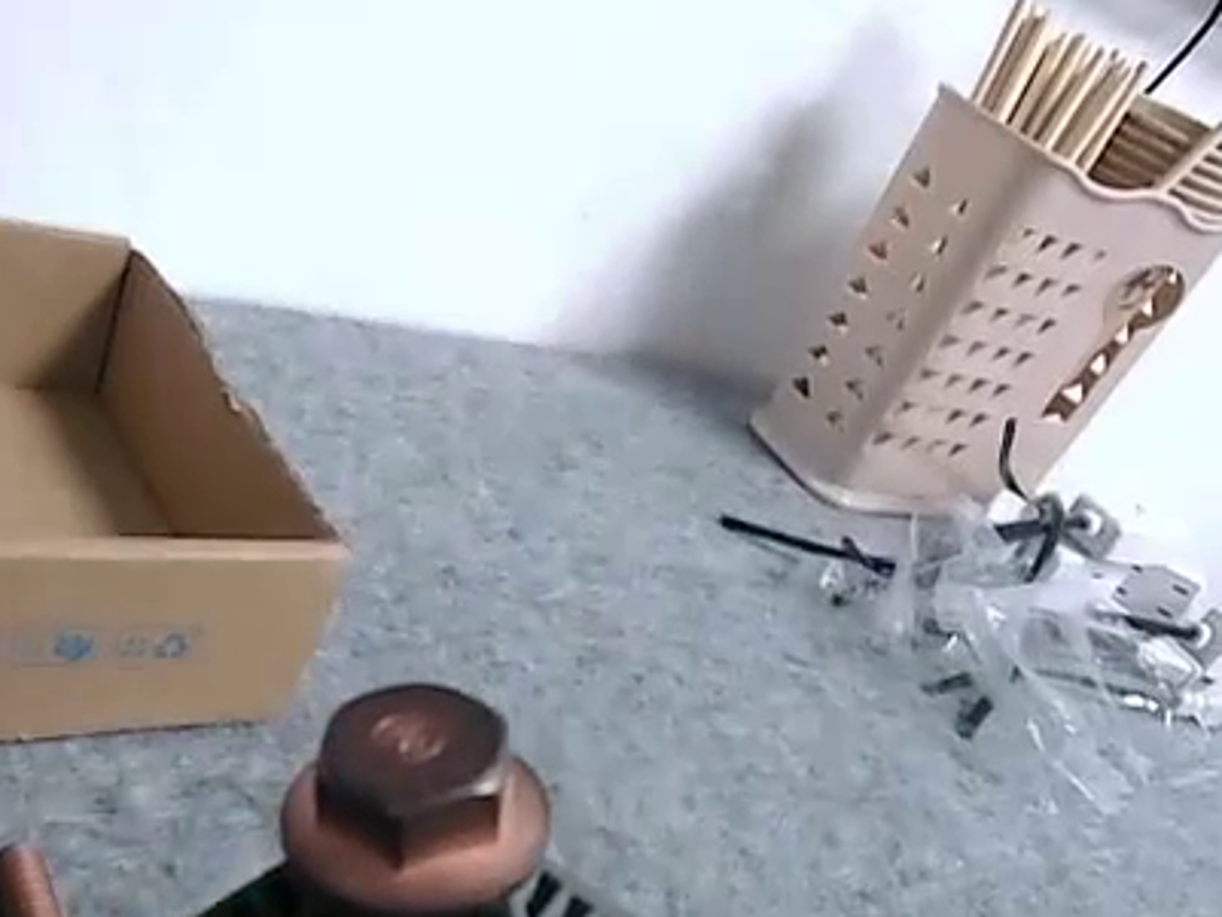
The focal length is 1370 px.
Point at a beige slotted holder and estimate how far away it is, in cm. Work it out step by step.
Pixel: (1013, 284)
Endpoints: (882, 511), (1082, 172)
Apparent size = √((1082 − 882)² + (511 − 172)²) = 394 px
Actual size ≈ 15.4 cm
Distance = focal length × actual size ÷ apparent size = 1370 × 15.4 ÷ 394 = 53.5 cm
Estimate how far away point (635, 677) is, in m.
0.416
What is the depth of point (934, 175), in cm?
54.4
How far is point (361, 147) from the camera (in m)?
0.505
